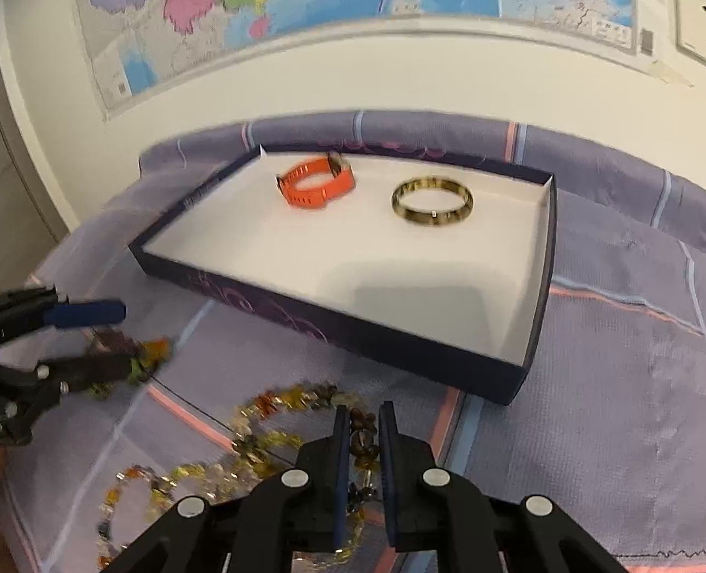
Prompt: quick q: the dark blue tray @ [360, 331] farther from cam than pixel [353, 111]? Write 1 for yes and 0 for no.
Response: 0

Prompt: How far away from the viewer does pixel [149, 445] sit? Answer in cm. Roughly is fine.
Response: Approximately 14 cm

Prompt: Estimate the distance between the camera and pixel [418, 569]. Answer in cm. Roughly is fine.
Response: Approximately 9 cm

